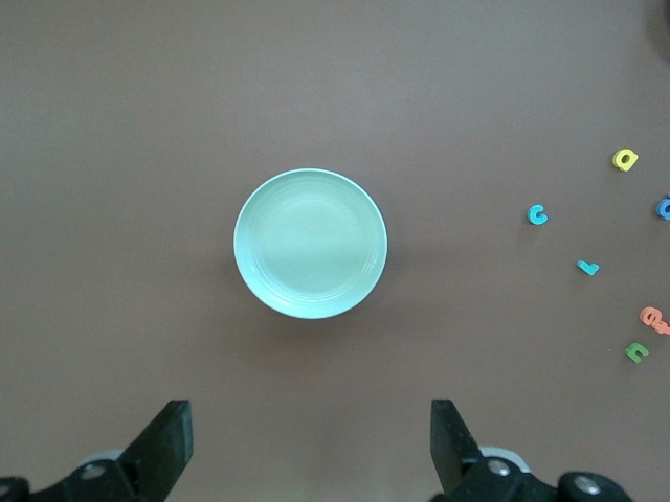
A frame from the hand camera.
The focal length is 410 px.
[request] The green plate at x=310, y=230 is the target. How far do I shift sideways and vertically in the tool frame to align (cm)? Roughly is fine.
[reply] left 3, up 6
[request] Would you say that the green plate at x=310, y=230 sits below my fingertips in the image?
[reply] no
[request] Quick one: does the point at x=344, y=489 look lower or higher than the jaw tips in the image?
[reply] lower
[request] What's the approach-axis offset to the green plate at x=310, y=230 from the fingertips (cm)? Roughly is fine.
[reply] 38
